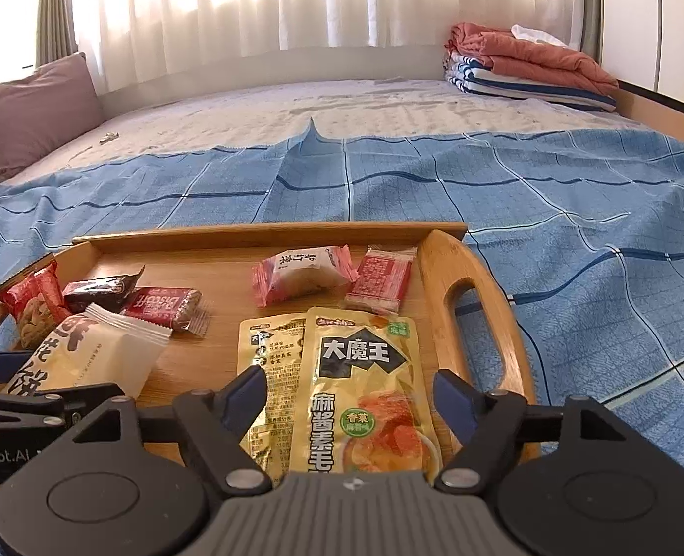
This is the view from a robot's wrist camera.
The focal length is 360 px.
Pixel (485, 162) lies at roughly 449 mm from the camera.
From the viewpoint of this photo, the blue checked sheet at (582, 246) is 271 mm away.
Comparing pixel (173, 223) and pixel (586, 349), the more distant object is pixel (173, 223).
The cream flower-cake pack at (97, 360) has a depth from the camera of 162 mm.
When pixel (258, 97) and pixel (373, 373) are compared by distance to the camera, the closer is pixel (373, 373).
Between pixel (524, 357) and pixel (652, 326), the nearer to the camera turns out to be pixel (524, 357).
